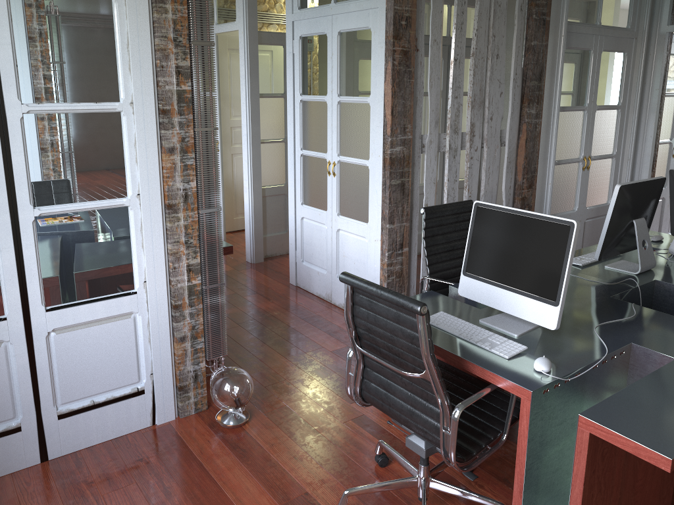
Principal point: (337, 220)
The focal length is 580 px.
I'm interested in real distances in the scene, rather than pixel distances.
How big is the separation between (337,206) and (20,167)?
240 centimetres

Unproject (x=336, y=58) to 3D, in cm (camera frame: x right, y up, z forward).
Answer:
(0, 115, 417)

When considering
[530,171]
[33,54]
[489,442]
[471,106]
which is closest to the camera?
[489,442]

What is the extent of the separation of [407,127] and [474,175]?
2.49 feet

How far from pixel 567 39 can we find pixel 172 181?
3144 millimetres

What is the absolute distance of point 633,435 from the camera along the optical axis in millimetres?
1642

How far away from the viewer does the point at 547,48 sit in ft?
13.5

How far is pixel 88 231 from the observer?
2618 millimetres

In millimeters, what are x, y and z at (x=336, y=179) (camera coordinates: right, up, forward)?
(-2, 300, 4361)

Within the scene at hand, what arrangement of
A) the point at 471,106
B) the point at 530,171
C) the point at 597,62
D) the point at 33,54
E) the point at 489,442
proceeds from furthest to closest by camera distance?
the point at 597,62 → the point at 530,171 → the point at 471,106 → the point at 33,54 → the point at 489,442

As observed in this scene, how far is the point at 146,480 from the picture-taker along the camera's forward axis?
2558 mm

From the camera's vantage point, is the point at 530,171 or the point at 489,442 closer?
the point at 489,442

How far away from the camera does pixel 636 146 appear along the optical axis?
5.10 m

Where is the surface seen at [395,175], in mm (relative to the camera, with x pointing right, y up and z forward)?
(348, 264, 3483)

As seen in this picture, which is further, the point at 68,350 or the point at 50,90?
the point at 68,350

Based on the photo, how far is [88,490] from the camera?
2489 mm

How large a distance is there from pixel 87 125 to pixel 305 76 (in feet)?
7.51

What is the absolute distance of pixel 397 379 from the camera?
2.16 metres

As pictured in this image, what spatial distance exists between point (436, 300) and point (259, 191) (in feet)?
10.5

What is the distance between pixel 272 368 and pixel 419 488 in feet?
4.74

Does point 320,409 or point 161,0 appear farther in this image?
point 320,409

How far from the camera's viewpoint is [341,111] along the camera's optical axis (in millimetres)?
4228

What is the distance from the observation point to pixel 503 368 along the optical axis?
2029 millimetres
